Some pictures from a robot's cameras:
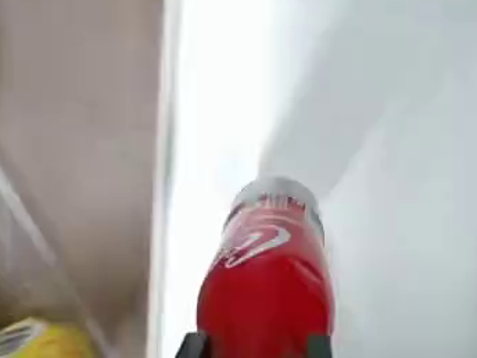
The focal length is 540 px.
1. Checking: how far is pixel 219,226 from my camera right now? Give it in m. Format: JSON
{"estimate_m": 0.351}
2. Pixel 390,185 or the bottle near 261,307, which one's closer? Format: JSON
{"estimate": "bottle near 261,307"}
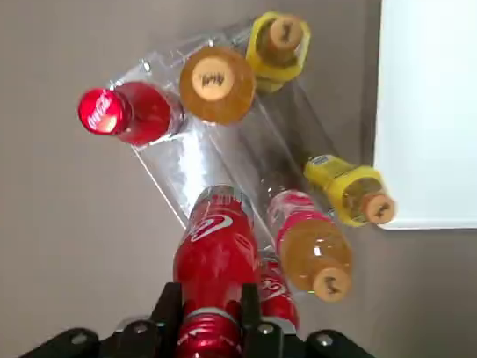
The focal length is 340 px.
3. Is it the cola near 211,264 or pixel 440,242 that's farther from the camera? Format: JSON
{"estimate": "pixel 440,242"}
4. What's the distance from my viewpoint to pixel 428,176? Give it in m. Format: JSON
{"estimate_m": 0.547}
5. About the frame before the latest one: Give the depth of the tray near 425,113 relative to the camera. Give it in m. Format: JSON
{"estimate_m": 0.318}
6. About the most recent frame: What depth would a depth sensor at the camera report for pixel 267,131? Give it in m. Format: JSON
{"estimate_m": 0.512}
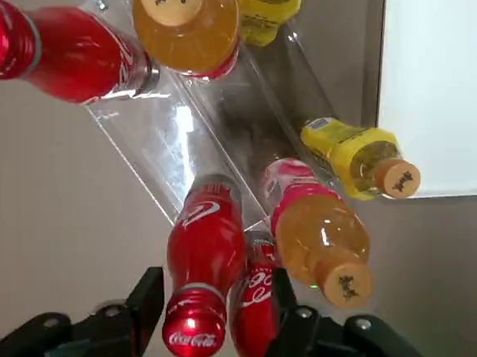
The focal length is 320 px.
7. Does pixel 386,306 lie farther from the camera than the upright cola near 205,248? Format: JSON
{"estimate": true}
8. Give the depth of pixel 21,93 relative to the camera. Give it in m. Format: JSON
{"estimate_m": 0.429}
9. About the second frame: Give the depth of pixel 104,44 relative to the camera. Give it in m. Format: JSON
{"estimate_m": 0.514}
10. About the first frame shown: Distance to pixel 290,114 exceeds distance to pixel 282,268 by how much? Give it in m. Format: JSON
{"estimate_m": 0.152}
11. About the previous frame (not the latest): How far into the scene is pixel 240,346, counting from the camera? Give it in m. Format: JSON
{"estimate_m": 0.125}
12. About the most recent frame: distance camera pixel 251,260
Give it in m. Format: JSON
{"estimate_m": 0.269}
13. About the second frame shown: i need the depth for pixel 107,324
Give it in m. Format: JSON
{"estimate_m": 0.588}
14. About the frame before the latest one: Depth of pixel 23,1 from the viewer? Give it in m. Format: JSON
{"estimate_m": 0.501}
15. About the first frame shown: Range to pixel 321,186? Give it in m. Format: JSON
{"estimate_m": 0.338}
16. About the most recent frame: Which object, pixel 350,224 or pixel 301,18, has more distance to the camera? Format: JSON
{"estimate": "pixel 301,18"}
